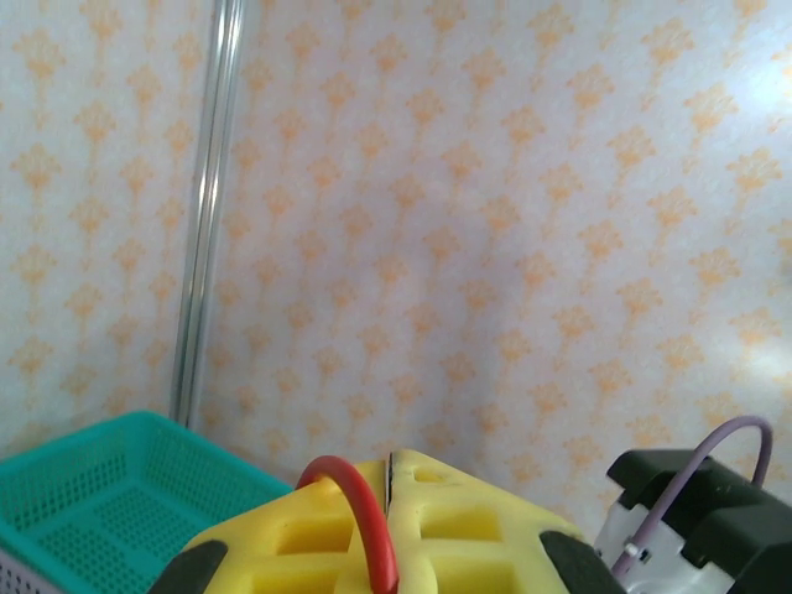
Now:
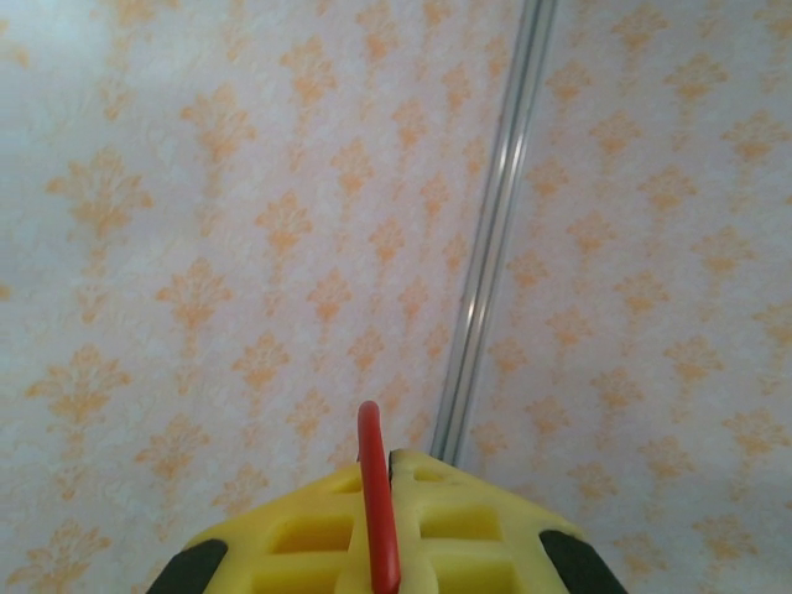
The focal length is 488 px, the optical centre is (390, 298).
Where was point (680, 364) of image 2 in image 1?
[347, 224]
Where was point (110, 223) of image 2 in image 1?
out of view
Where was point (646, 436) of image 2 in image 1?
[329, 278]
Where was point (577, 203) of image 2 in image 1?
[279, 98]
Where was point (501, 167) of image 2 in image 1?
[218, 63]
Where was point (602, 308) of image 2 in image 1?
[298, 184]
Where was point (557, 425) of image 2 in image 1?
[273, 276]
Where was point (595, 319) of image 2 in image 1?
[295, 193]
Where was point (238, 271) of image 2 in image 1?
out of view
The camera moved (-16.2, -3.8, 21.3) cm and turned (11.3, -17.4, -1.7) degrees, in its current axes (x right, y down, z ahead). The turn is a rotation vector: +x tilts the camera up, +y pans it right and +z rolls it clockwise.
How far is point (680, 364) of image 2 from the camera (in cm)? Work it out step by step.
In image 1: (347, 224)
Lens distortion: small
Corrected for the turn = (347, 224) rotated by (-11.3, 17.4, 1.7) degrees = (498, 322)
Shift in x = 498 - 680 = -182 px
Pixels from centre = 498 - 390 = 108 px
Depth = (focal length * move right - pixels from centre * move ahead) / shift = (488 * (-16.2) - 108 * 21.3) / (-182) = (-7905.6 - 2300.4) / (-182) = -10206 / (-182) = 56.1 cm
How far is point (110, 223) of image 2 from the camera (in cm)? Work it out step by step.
In image 1: out of view, so can't triangulate
Estimated depth ≈ 29.9 cm
